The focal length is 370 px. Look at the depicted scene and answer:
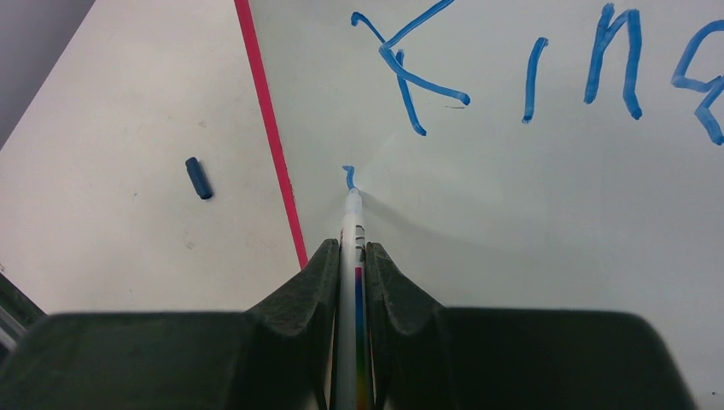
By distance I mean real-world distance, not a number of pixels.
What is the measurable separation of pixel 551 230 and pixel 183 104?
14.13 inches

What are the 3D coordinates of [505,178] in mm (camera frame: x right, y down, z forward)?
(64, -11, 162)

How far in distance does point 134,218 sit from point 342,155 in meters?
0.29

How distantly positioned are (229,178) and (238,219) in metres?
0.04

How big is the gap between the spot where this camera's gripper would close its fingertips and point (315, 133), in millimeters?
58

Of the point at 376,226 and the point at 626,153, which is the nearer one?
the point at 626,153

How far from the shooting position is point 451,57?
14.0 cm

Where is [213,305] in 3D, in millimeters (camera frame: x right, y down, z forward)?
(-130, 90, 328)

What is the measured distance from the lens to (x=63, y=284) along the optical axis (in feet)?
1.21

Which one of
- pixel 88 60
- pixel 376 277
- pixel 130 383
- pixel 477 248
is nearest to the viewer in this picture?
pixel 130 383

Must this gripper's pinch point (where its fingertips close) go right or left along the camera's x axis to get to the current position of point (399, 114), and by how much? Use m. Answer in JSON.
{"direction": "right", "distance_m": 0.020}

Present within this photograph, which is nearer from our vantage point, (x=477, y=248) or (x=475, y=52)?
(x=475, y=52)

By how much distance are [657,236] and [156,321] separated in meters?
0.20

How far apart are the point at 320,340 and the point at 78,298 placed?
15.95 inches

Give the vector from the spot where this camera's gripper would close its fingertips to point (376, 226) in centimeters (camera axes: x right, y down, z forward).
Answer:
(1.2, -0.7, 4.4)

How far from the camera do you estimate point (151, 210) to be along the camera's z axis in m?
0.36

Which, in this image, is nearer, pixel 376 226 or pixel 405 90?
pixel 405 90

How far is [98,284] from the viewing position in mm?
360

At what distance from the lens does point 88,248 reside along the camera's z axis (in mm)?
371

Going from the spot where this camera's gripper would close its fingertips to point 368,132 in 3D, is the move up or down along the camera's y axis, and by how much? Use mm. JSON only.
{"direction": "up", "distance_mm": 50}

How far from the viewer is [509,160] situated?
0.515 ft

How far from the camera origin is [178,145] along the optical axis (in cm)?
36.9

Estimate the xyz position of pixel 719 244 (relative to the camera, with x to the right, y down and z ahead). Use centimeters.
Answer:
(15.3, 1.7, 15.6)

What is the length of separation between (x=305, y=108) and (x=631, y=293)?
181 millimetres

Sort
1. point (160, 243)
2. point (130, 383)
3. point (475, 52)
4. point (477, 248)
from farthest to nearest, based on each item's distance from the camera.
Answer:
point (160, 243) → point (477, 248) → point (475, 52) → point (130, 383)

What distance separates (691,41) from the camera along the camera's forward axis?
120 mm

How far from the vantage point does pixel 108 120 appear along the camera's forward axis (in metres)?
0.40
